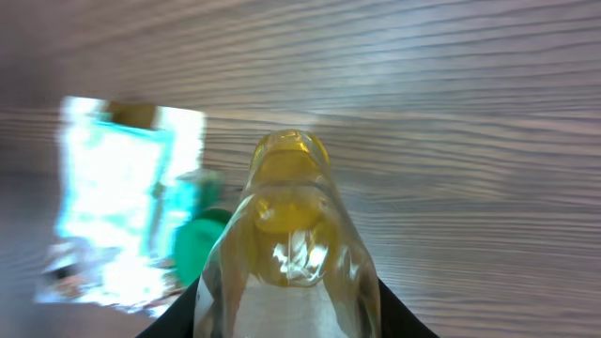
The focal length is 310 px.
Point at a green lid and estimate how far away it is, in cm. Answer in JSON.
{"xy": [199, 233], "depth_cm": 22.3}
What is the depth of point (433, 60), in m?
0.243
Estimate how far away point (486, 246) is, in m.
0.261
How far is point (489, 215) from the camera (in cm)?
25.6
